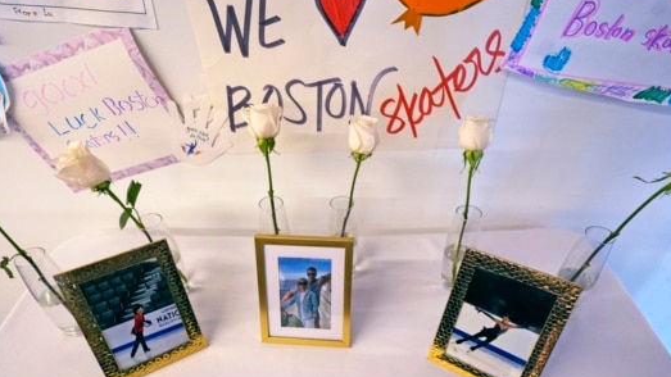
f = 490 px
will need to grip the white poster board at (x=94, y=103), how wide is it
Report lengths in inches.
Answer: 15.4 inches
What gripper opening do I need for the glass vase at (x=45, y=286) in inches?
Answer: 3.2 inches
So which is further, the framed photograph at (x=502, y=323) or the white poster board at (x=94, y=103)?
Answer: the white poster board
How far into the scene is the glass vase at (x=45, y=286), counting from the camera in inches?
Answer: 41.2 inches
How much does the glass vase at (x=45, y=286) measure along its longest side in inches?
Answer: 8.0 inches
